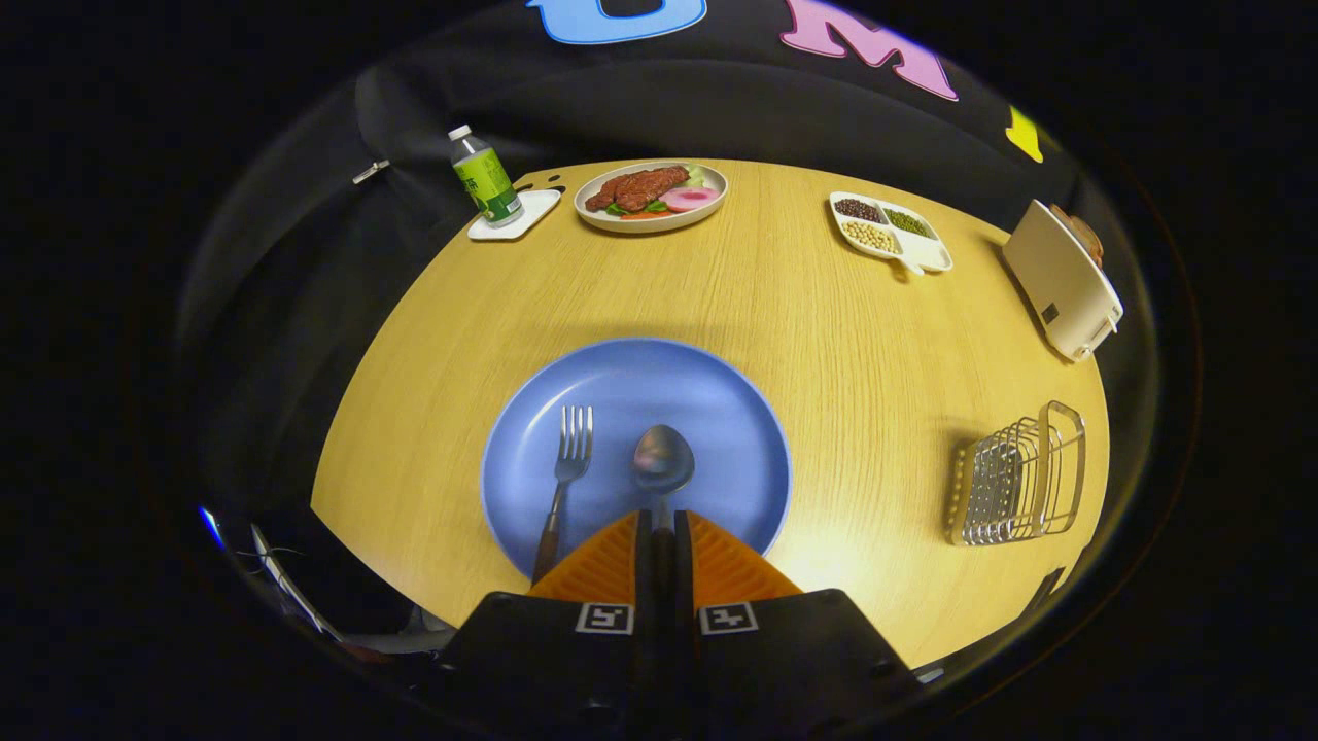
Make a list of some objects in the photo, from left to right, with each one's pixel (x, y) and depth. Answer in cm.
green bottle: [475, 163], 30.4 cm
white divided tray: [535, 204], 44.2 cm
fork with brown handle: [574, 456], 23.0 cm
cooked meat: [633, 191], 37.3 cm
white oval plate: [715, 179], 39.0 cm
blue plate: [740, 482], 20.6 cm
white divided tray: [931, 254], 28.9 cm

